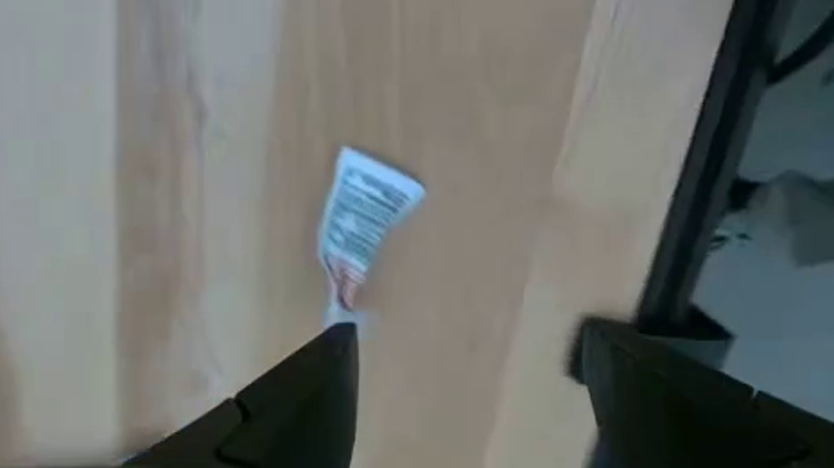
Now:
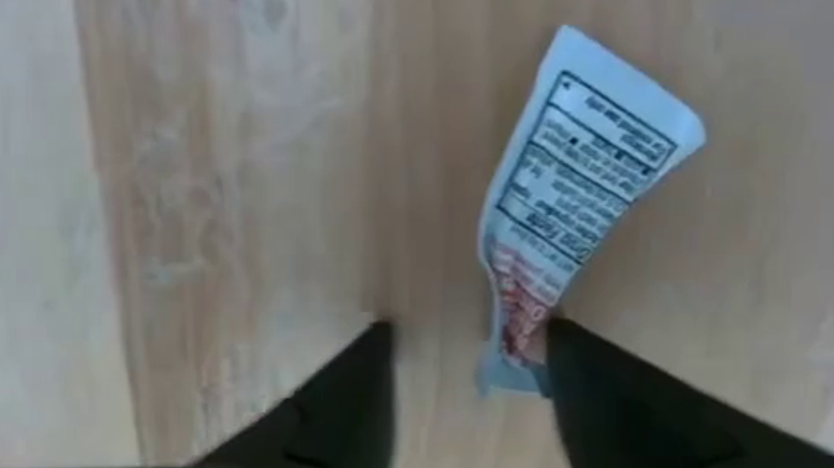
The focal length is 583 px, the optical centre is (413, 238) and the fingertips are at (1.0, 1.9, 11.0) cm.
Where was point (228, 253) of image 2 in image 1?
[186, 256]
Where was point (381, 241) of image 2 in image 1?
[267, 250]
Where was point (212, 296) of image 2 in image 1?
[174, 280]
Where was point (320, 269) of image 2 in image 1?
[234, 266]
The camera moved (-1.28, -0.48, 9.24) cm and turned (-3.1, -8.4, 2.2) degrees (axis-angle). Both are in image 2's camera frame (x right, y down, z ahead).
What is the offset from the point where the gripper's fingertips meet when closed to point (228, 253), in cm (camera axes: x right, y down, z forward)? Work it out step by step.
Same point in image 1: (186, 256)
Lens distortion: small
Corrected for the turn = (186, 256) rotated by (3.1, 8.4, -2.2) degrees = (280, 231)
Disparity in x = 280 - 228 = 52 px
Pixels from centre = 280 - 413 = -133 px
Depth = (focal length * move right - pixels from centre * move ahead) / disparity = (583 * (-1.28) - (-133) * 9.24) / 52 = (-746.24 - (-1228.92)) / 52 = 482.68 / 52 = 9.3 cm
Right of the camera = (x - centre x) * depth / focal length = (228 - 413) * 9.3 / 583 = -3.0 cm
Down from the camera = (y - centre y) * depth / focal length = (253 - 238) * 9.3 / 583 = 0.2 cm
Offset = (right, down, depth) - fingertips = (-3.0, 0.2, 9.3) - (1.0, 1.9, 11.0) = (-4.0, -1.7, -1.7) cm
Between the fingers? no
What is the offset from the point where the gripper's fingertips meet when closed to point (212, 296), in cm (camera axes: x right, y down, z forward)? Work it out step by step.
Same point in image 1: (174, 280)
Lens distortion: small
Corrected for the turn = (174, 280) rotated by (3.1, 8.4, -2.2) degrees = (270, 254)
Disparity in x = 270 - 212 = 58 px
Pixels from centre = 270 - 413 = -143 px
Depth = (focal length * move right - pixels from centre * move ahead) / disparity = (583 * (-1.28) - (-143) * 9.24) / 58 = (-746.24 - (-1321.32)) / 58 = 575.08 / 58 = 9.9 cm
Right of the camera = (x - centre x) * depth / focal length = (212 - 413) * 9.9 / 583 = -3.4 cm
Down from the camera = (y - centre y) * depth / focal length = (296 - 238) * 9.9 / 583 = 1.0 cm
Offset = (right, down, depth) - fingertips = (-3.4, 1.0, 9.9) - (1.0, 1.9, 11.0) = (-4.4, -0.9, -1.1) cm
Between the fingers? maybe
